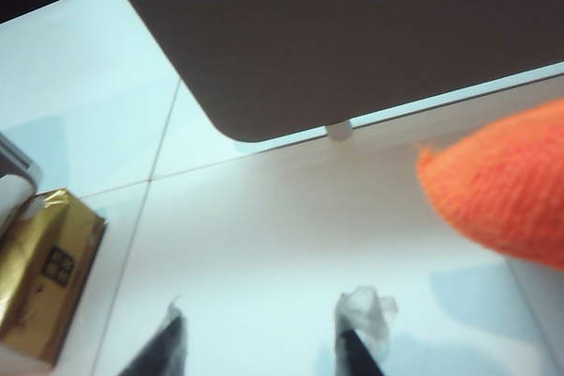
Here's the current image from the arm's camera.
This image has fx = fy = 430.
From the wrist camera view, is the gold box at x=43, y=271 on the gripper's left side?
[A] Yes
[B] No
A
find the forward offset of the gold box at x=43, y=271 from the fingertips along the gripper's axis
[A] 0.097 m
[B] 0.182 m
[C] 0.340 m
B
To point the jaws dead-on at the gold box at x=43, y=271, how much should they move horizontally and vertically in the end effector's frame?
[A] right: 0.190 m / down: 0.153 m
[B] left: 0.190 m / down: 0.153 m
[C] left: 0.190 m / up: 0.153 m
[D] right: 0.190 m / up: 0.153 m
B
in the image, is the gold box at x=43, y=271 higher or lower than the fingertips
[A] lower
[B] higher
B
